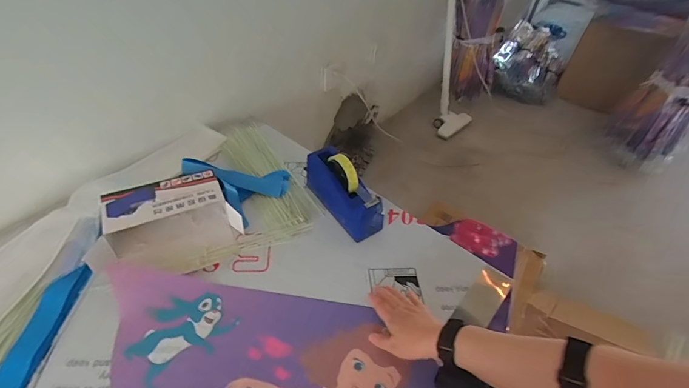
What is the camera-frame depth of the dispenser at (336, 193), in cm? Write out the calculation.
Edges: (312, 152), (376, 233)
True span parallel to the image plane: about 21.8 cm
Apparent span = sqrt((376 - 312)^2 + (233 - 152)^2) = 103 px
Focal length: about 360 px
Distance from the camera = focal length * true span / apparent span = 360 * 21.8 / 103 = 76.2 cm
